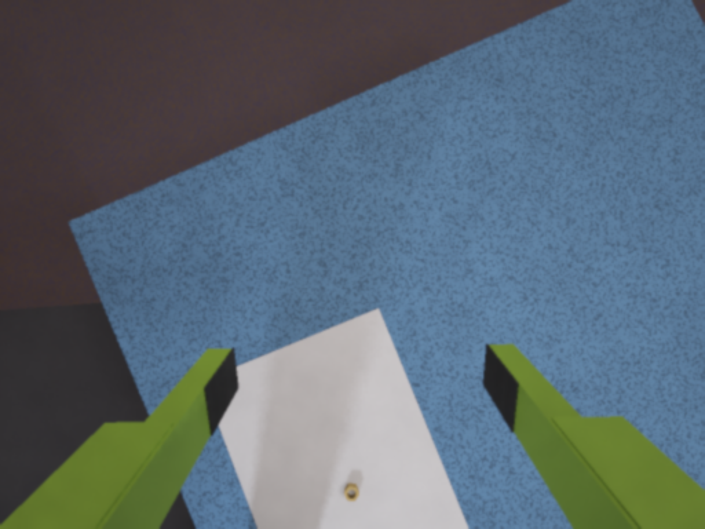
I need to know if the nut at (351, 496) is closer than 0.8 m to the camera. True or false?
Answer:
True.
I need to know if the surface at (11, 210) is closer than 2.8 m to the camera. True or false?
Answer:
True.
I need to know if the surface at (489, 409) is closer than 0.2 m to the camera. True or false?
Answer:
False.
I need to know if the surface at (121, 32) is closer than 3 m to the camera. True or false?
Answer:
True.
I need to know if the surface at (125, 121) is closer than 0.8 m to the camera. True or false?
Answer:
False.
